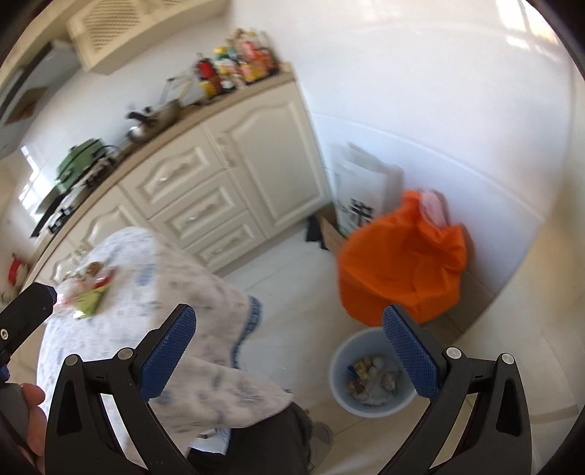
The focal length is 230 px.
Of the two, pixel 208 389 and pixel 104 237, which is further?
pixel 104 237

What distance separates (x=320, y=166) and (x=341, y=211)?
1.187 ft

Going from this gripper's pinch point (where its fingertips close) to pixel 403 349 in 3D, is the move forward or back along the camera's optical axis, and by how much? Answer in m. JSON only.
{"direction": "back", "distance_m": 0.049}

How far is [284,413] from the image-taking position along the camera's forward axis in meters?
0.31

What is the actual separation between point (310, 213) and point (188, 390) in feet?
3.55

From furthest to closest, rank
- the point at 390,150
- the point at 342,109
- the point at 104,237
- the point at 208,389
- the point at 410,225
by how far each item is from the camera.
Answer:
the point at 104,237 > the point at 342,109 > the point at 390,150 > the point at 410,225 > the point at 208,389

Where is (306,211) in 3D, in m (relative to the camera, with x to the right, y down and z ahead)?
(0.102, -0.152, 1.179)

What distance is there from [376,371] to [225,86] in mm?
1262

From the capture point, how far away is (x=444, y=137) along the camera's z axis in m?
0.36

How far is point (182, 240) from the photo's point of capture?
962 millimetres

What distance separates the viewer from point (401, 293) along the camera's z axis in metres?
0.48

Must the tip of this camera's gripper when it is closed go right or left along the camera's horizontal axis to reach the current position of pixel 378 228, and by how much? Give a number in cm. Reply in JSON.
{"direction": "right", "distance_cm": 22.6}

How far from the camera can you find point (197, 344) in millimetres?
283

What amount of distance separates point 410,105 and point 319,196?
77.9 centimetres

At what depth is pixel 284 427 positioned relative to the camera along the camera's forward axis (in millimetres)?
288

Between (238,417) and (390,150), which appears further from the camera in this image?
(390,150)

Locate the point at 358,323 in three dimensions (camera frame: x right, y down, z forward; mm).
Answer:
(281, 329, 818)

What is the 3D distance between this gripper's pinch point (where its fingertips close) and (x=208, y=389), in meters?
0.20

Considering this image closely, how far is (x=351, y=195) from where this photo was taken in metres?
0.69

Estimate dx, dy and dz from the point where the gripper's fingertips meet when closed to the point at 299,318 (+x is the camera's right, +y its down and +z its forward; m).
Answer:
(0.055, 0.294, 0.791)

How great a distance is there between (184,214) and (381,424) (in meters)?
1.12

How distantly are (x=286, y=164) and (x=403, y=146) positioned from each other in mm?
568

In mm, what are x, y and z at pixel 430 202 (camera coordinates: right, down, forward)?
(347, -90, 460)

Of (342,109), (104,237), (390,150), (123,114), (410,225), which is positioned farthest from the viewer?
(123,114)

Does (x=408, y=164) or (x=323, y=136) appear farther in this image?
(x=323, y=136)

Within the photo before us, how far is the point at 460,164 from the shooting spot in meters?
0.36

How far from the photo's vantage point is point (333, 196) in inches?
46.59
